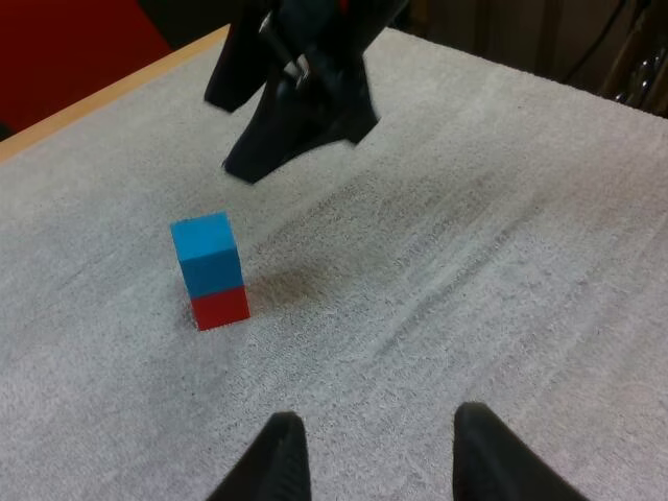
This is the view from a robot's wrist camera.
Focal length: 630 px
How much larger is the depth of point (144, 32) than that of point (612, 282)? roughly 59.2 centimetres
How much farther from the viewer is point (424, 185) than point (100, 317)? roughly 9.4 centimetres
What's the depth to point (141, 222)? roughly 57.1 centimetres
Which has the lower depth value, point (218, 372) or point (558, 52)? point (218, 372)
